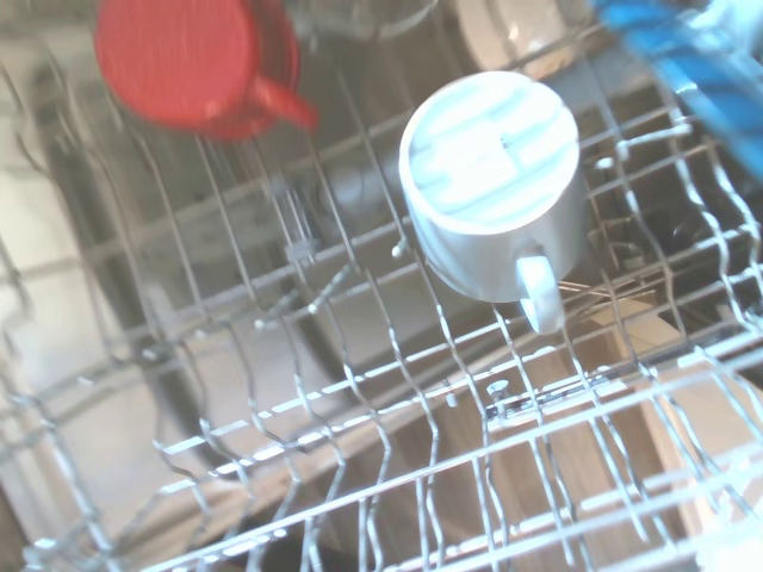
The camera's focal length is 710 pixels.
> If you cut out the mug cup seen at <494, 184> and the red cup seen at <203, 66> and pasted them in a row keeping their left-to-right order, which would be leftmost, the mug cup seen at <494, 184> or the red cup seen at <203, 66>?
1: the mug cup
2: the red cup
2: the red cup
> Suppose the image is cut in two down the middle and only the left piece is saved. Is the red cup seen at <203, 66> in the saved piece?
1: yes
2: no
1: yes
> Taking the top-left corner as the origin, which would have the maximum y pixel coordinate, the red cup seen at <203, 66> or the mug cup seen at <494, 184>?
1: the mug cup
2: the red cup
1: the mug cup
